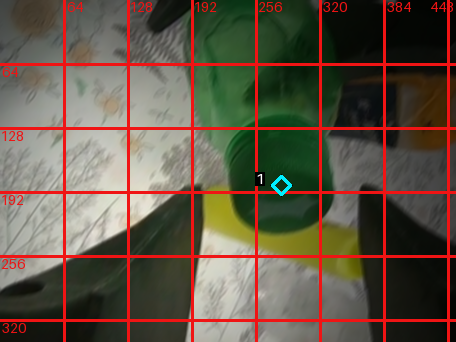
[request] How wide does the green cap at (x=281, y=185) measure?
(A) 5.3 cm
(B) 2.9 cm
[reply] (B) 2.9 cm
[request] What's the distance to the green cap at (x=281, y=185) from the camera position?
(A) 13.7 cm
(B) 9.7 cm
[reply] (A) 13.7 cm
